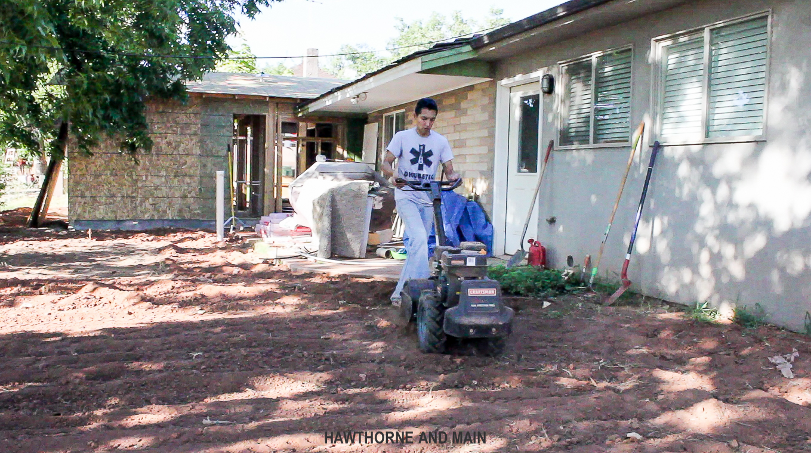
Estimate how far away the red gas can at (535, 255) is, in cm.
893.0
